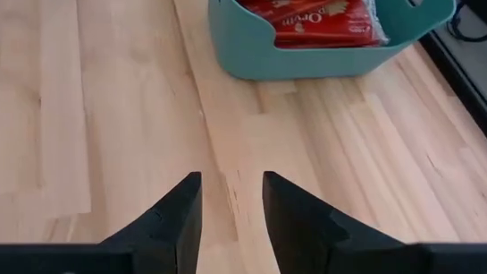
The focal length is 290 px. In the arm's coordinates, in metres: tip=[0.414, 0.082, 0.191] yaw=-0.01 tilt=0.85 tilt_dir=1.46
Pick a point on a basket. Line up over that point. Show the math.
Basket: pixel (252, 59)
Going straight down, the gripper lands at: (195, 246)
Error right in the image ~ 0.056 m
Error up in the image ~ 0.199 m
Image right, in the arm's axes = (cos(yaw), sin(yaw)) = (cos(-0.01), sin(-0.01)) = (1.000, -0.010)
Image up, in the arm's axes = (-sin(yaw), cos(yaw)) = (0.010, 1.000)
Move = error right * image right + error up * image up = 0.056 * (1.000, -0.010) + 0.199 * (0.010, 1.000) = (0.058, 0.198) m
New position = tip + move = (0.414, 0.082) + (0.058, 0.198) = (0.472, 0.280) m
Distance to move = sqrt(0.058**2 + 0.198**2) = 0.206 m
Lined up to begin with (within 0.02 m)? 0.206 >= 0.02, so no
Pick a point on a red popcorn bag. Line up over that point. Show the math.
Red popcorn bag: pixel (341, 22)
Going straight down, the gripper lands at: (195, 246)
Error right in the image ~ 0.153 m
Error up in the image ~ 0.230 m
Image right, in the arm's axes = (cos(yaw), sin(yaw)) = (cos(-0.01), sin(-0.01)) = (1.000, -0.010)
Image up, in the arm's axes = (-sin(yaw), cos(yaw)) = (0.010, 1.000)
Move = error right * image right + error up * image up = 0.153 * (1.000, -0.010) + 0.230 * (0.010, 1.000) = (0.155, 0.228) m
New position = tip + move = (0.414, 0.082) + (0.155, 0.228) = (0.569, 0.310) m
Distance to move = sqrt(0.155**2 + 0.228**2) = 0.276 m
Lined up to begin with (within 0.02 m)? 0.276 >= 0.02, so no
